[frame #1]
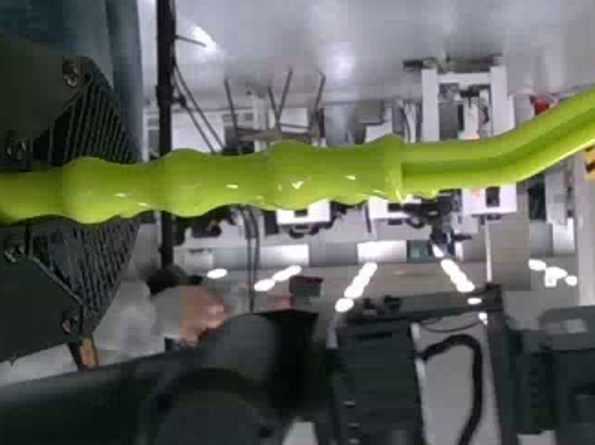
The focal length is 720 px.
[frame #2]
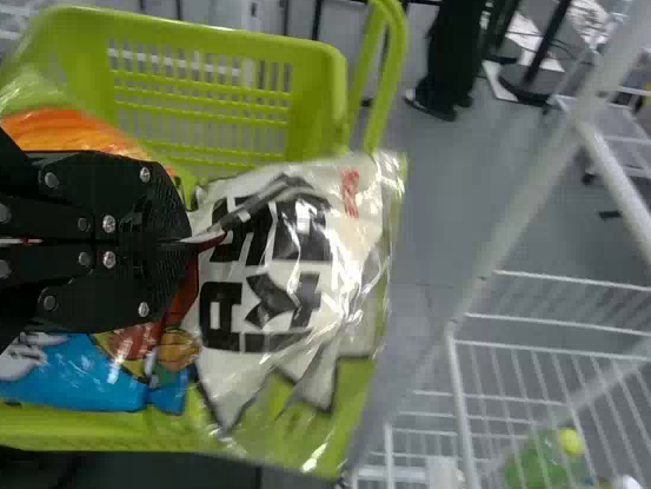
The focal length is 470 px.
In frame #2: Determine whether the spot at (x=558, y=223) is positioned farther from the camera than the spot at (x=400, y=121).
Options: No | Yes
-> No
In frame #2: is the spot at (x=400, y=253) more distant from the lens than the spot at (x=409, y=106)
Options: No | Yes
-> No
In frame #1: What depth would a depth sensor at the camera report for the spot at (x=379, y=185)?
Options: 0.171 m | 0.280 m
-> 0.171 m
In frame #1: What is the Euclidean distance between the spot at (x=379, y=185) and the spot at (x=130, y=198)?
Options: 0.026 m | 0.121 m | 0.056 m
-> 0.056 m
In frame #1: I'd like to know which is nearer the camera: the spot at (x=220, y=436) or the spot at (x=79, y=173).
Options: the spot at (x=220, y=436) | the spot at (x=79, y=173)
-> the spot at (x=79, y=173)
